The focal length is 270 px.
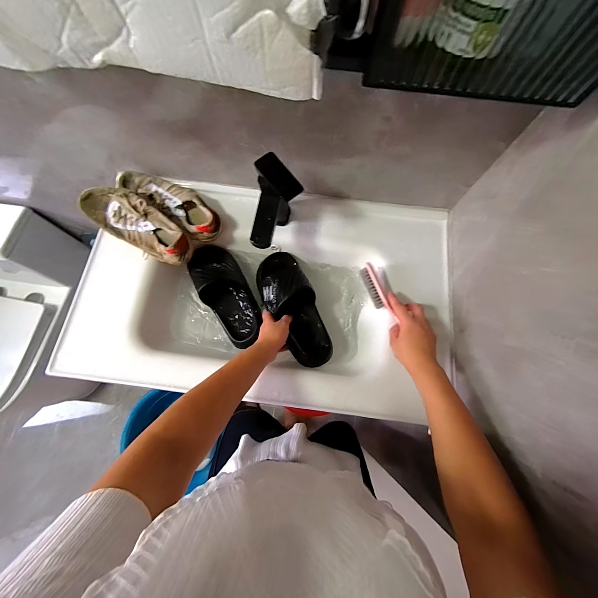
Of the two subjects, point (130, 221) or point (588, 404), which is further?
point (130, 221)

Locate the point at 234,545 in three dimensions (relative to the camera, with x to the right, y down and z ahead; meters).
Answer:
(-0.049, 0.188, 0.203)

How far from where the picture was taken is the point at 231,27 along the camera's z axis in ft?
0.76

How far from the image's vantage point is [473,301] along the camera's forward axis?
19.82 inches

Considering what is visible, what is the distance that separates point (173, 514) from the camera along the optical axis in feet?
0.67

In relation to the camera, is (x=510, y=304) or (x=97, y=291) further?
(x=97, y=291)

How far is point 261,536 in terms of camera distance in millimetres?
216

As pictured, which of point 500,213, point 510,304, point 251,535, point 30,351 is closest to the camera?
point 251,535

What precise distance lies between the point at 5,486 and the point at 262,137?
1.99 m

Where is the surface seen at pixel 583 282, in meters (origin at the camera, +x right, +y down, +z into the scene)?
(0.328, -0.019, 0.307)

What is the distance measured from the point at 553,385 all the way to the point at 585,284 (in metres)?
0.12

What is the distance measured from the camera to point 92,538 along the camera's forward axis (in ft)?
0.65

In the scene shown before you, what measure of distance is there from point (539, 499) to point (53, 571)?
1.570 ft

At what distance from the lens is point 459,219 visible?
0.59m

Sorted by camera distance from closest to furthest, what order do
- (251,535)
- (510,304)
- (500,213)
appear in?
(251,535) < (510,304) < (500,213)

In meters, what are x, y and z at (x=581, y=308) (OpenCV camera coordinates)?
(0.323, 0.011, 0.304)

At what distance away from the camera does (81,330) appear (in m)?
0.55

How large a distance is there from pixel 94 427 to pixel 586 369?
1776 millimetres

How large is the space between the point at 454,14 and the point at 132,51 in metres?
0.32

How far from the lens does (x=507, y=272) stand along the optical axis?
427 millimetres

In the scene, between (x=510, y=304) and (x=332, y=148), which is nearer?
(x=510, y=304)

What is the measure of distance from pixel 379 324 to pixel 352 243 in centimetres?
19.9

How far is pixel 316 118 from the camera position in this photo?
444mm
